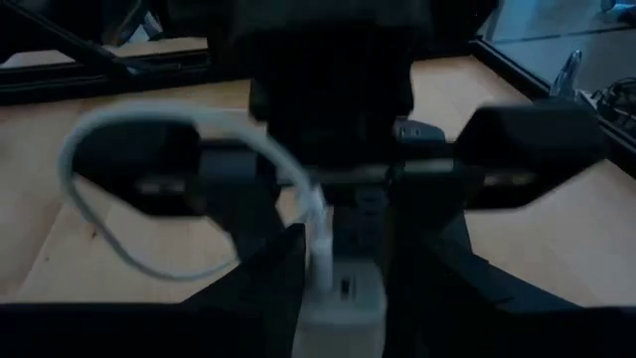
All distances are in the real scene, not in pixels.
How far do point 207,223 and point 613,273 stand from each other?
299mm

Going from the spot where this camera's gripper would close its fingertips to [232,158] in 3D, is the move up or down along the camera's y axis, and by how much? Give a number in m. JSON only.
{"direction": "up", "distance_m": 0.025}

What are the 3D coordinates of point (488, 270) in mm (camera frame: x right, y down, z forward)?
(37, 20, 70)

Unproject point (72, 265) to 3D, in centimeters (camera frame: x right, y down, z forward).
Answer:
(-18.3, 6.2, 23.3)

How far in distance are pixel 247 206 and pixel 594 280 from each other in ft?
0.810

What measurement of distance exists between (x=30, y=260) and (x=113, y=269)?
6.7cm

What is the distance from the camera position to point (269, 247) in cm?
8.4

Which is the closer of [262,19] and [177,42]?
[262,19]

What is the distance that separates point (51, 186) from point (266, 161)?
296 millimetres

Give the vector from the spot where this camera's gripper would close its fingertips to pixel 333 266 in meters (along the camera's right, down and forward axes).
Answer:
(-0.007, 0.011, 0.001)

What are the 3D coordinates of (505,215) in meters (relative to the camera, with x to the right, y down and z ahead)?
(0.151, 0.029, 0.263)

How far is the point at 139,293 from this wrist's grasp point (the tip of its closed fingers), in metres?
0.181

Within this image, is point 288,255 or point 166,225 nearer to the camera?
point 288,255

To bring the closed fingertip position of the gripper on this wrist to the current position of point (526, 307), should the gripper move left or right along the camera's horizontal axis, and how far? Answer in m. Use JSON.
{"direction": "right", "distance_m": 0.024}

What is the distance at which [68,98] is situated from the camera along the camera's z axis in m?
0.396

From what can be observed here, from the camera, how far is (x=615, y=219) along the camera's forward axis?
25.7 centimetres

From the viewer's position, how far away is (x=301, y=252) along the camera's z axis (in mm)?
89

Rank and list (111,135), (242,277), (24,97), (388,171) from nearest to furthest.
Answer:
(242,277) < (111,135) < (388,171) < (24,97)

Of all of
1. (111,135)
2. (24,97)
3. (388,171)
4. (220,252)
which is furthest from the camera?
(24,97)

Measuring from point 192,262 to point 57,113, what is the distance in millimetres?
292

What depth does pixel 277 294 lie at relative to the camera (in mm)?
66

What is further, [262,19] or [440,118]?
[440,118]

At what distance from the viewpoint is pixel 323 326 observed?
0.098 m

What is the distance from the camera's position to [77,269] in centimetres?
23.0

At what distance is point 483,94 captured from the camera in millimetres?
398

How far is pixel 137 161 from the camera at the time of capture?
96 mm

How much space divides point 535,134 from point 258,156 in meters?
0.086
